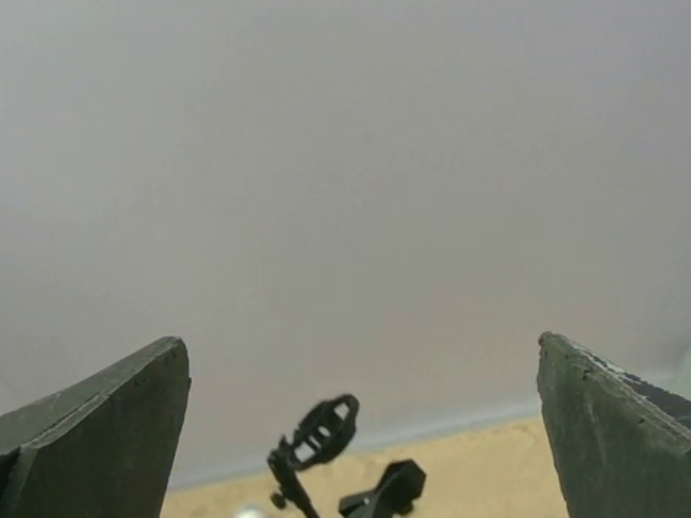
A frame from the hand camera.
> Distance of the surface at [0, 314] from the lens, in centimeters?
About 100.9 cm
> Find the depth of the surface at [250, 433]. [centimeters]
About 101.5 cm
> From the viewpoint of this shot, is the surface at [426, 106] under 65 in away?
Yes
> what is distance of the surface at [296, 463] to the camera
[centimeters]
About 63.5 cm
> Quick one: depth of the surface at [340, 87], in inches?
About 28.9 in
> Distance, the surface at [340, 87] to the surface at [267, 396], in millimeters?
About 488 mm
